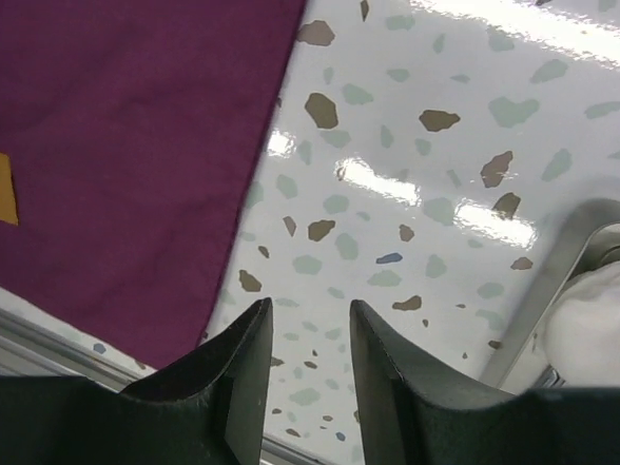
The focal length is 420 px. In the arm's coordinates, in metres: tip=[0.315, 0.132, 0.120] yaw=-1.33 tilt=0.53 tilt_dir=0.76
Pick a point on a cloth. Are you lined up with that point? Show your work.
Cloth: pixel (127, 108)
Where the gripper would land: (364, 215)
Offset right in the image: about -0.150 m
Offset up in the image: about 0.059 m
Image right, in the arm's axes = (cos(yaw), sin(yaw)) = (cos(-1.33), sin(-1.33)) = (0.238, -0.971)
Image up, in the arm's axes = (-sin(yaw), cos(yaw)) = (0.971, 0.238)
Move = offset right * image right + offset up * image up = -0.150 * (0.238, -0.971) + 0.059 * (0.971, 0.238) = (0.022, 0.160) m
Target = tip + move = (0.315, 0.132) + (0.022, 0.160) = (0.337, 0.292) m
Distance to move = sqrt(0.022^2 + 0.160^2) = 0.162 m
Lined up (within 0.02 m)? 0.162 >= 0.02, so no
